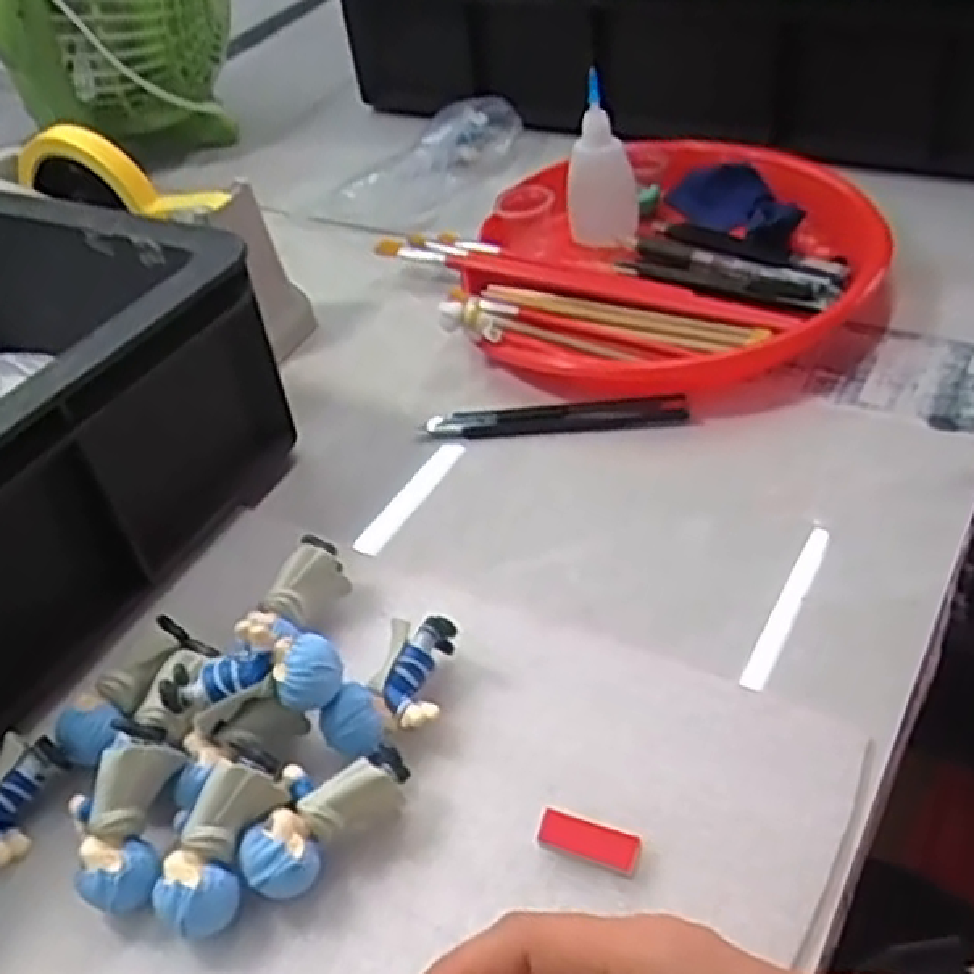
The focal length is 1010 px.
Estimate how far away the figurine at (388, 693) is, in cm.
39.6
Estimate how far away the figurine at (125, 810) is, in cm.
35.2
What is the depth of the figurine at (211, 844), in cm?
34.3
